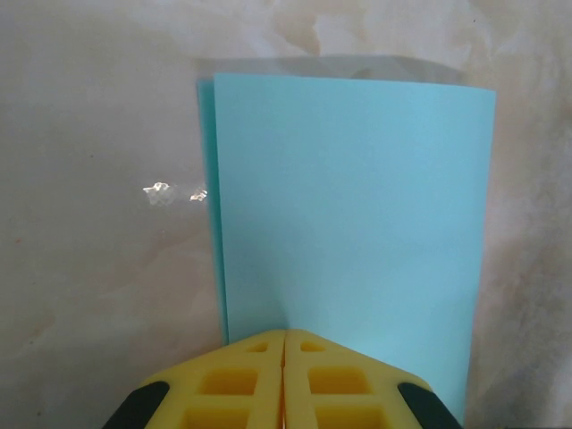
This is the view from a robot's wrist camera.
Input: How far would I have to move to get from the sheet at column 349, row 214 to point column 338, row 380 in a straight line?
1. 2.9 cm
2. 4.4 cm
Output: 2
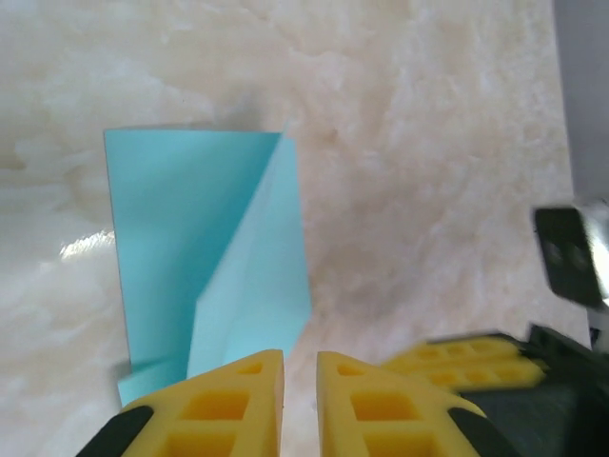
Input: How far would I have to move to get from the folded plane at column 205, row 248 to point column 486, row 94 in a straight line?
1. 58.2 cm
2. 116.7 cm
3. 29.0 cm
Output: 3
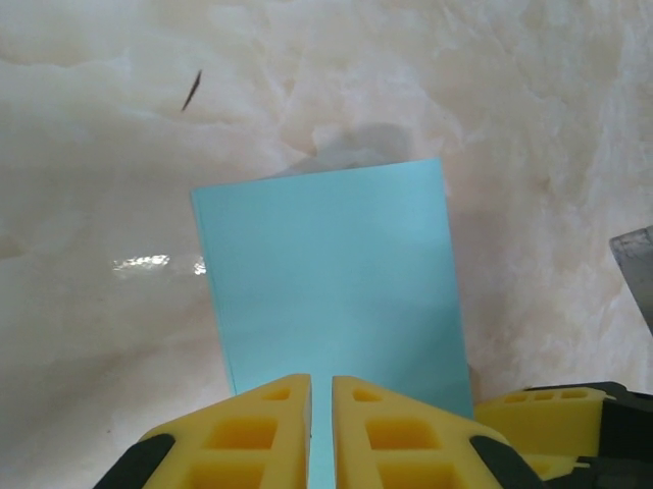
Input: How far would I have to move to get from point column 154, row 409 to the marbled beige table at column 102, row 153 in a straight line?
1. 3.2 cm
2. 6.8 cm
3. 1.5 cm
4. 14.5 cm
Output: 2
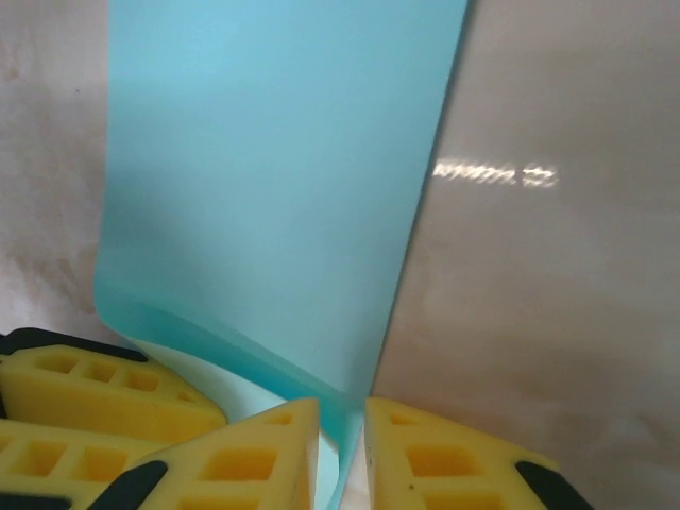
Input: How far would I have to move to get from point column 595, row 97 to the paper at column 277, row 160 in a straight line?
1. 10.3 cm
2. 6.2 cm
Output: 2
